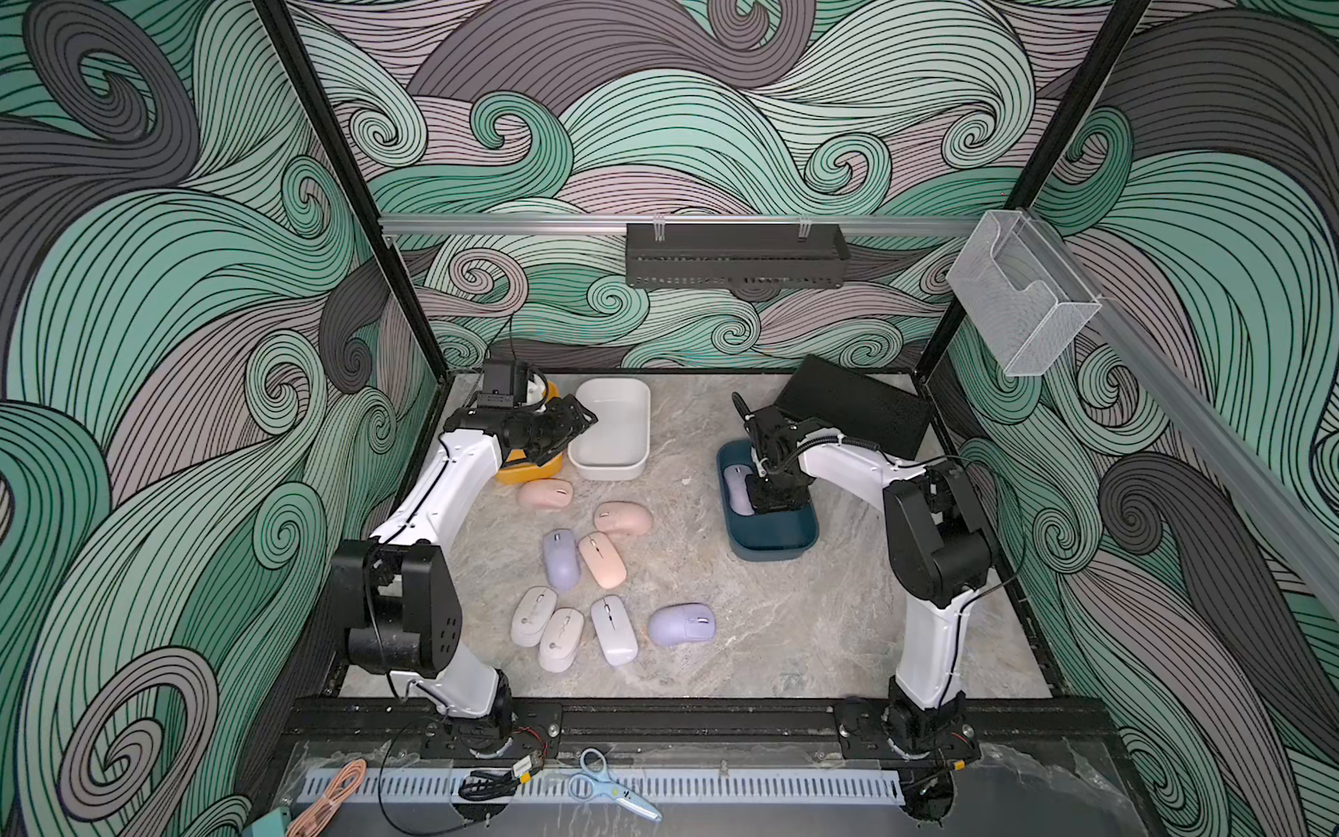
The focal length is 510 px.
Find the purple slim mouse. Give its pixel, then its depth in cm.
(562, 559), 90.9 cm
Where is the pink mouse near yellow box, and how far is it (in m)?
(534, 493), 1.001 m
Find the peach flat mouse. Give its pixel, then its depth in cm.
(596, 552), 91.5 cm
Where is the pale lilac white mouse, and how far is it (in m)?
(611, 621), 0.834 m
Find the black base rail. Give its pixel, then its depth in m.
(970, 729), 0.745 m
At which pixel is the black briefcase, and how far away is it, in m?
(858, 398), 1.126 m
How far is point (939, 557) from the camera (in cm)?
52.4
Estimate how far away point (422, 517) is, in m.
0.487
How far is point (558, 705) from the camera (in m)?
0.779
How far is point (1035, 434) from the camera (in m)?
0.917
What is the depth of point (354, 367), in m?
0.937
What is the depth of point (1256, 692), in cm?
58.1
